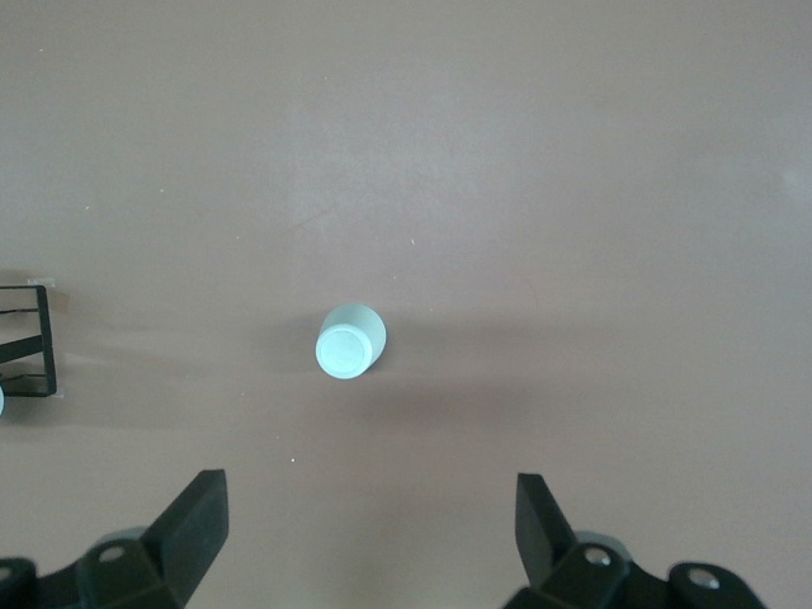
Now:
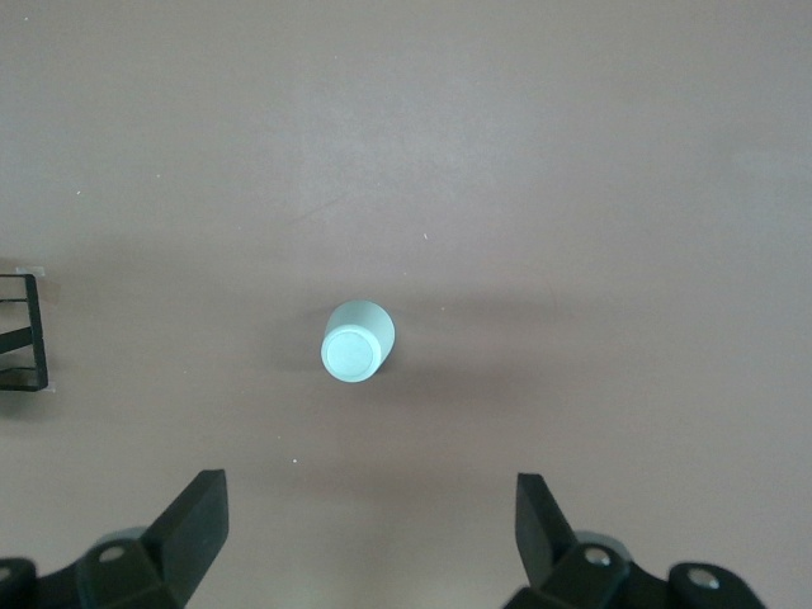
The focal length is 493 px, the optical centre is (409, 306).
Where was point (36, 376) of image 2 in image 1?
[45, 382]
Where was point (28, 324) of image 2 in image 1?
[38, 332]
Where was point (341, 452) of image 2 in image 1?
[337, 451]
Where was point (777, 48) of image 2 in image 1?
[733, 62]
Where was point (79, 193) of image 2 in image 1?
[87, 208]
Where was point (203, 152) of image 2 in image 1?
[204, 168]
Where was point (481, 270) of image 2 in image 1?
[466, 273]
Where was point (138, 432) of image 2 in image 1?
[142, 435]
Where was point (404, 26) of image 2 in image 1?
[388, 48]
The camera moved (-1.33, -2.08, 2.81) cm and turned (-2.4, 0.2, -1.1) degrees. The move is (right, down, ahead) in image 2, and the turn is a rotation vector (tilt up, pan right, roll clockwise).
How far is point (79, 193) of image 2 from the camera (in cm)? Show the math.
In image 1: (87, 208)
Lens distortion: small
Corrected for the turn = (87, 208) rotated by (2.4, -0.2, 1.1) degrees = (84, 180)
Shift in y = 180 - 193 = -13 px
Pixels from centre = 180 - 306 = -126 px
Depth = (focal length · move down - pixels from centre · move ahead) / shift = (493 · (-2.08) - (-126) · 2.81) / (-13) = (-1025.44 - (-354.06)) / (-13) = -671.38 / (-13) = 51.6 cm
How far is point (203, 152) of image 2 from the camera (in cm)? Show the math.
In image 1: (204, 168)
Lens distortion: small
Corrected for the turn = (204, 168) rotated by (2.4, -0.2, 1.1) degrees = (202, 141)
Shift in y = 141 - 152 = -11 px
Pixels from centre = 141 - 306 = -165 px
Depth = (focal length · move down - pixels from centre · move ahead) / shift = (493 · (-2.08) - (-165) · 2.81) / (-11) = (-1025.44 - (-463.65)) / (-11) = -561.79 / (-11) = 51.1 cm
